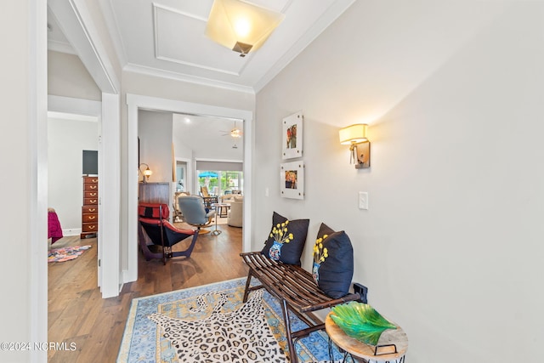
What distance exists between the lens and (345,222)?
6.04 feet

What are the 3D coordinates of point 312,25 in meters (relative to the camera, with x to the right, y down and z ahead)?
(0.38, -1.46, 2.15)

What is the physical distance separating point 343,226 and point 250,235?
2.02 meters

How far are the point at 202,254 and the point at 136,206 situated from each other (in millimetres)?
1499

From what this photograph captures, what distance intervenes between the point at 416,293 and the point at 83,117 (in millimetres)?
6308

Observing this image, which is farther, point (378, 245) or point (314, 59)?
point (314, 59)

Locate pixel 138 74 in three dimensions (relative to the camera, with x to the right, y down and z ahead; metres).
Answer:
(-1.73, -1.38, 2.96)

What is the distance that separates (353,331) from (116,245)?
99.2 inches

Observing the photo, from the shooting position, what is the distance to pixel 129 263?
2859mm

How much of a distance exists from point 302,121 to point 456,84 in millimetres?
1398

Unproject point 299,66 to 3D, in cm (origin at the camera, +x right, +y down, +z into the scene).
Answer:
(30, -125, 250)

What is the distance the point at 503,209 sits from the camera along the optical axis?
3.25 feet

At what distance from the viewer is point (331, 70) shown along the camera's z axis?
2027 mm

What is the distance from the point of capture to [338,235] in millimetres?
1680

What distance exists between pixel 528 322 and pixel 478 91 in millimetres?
998

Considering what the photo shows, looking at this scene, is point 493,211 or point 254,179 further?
point 254,179

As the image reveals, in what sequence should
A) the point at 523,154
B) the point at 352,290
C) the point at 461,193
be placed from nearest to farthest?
the point at 523,154
the point at 461,193
the point at 352,290

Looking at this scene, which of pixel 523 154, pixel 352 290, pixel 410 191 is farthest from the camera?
pixel 352 290

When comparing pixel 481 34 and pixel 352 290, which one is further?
pixel 352 290

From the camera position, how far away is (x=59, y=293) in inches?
100

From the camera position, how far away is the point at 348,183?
182 centimetres

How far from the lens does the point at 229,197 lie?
8.95 m

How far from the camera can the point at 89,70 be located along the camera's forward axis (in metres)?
2.05
